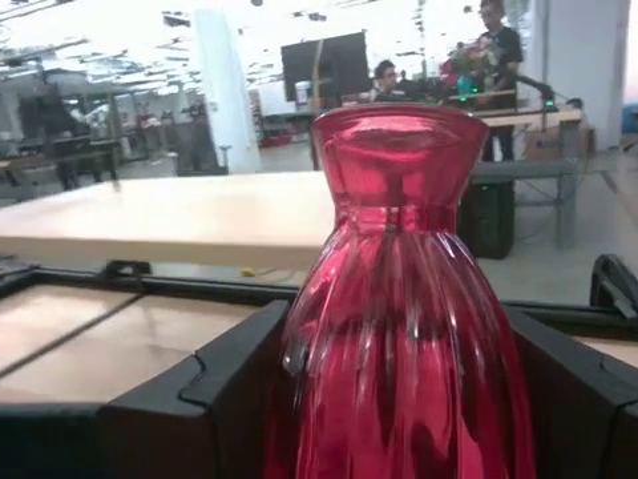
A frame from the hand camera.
<question>Is pixel <481, 193> or pixel <172, 285> the nearer one?</question>
<answer>Pixel <172, 285>.</answer>
<question>Identify the one closer to the camera: pixel <101, 377> or pixel <548, 92>.</question>
<answer>Pixel <101, 377>.</answer>
<question>how far is pixel <172, 285> from pixel <471, 81> in real life
Answer in centimetres.</question>
<answer>284.1 cm.</answer>
<question>From where this photo was taken, how far away is pixel <598, 312>? Answer in centimetres.</question>
<answer>34.5 cm.</answer>
<question>Report the point-to-point distance between pixel <468, 147> and pixel <101, 377>. Answer in centimetres.</question>
<answer>40.0 cm.</answer>
